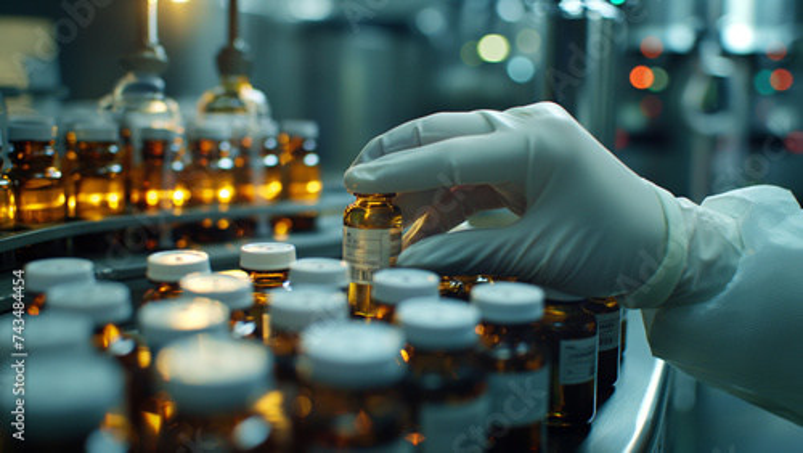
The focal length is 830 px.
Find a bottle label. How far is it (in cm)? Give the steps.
Location: (519, 395)
Edges: (492, 402), (548, 391)
Size in pixels = sqrt((548 - 492)**2 + (402 - 391)**2) = 57 px
Actual size ~ 2.1 cm
Distance = focal length * actual size / size in pixels = 830 * 2.1 / 57 = 30.6 cm
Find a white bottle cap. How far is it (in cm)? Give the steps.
Location: (214, 373)
Edges: (156, 370), (270, 375)
Size in pixels = sqrt((270 - 156)**2 + (375 - 370)**2) = 114 px
Actual size ~ 3.4 cm
Distance = focal length * actual size / size in pixels = 830 * 3.4 / 114 = 24.8 cm
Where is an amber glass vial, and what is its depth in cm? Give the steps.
Location: (570, 362)
Edges: (567, 301), (575, 424)
Size in pixels = sqrt((575 - 567)**2 + (424 - 301)**2) = 123 px
Actual size ~ 5.2 cm
Distance = focal length * actual size / size in pixels = 830 * 5.2 / 123 = 35.1 cm
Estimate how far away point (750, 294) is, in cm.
41.3
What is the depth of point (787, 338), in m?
0.407
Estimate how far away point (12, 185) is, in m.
0.445
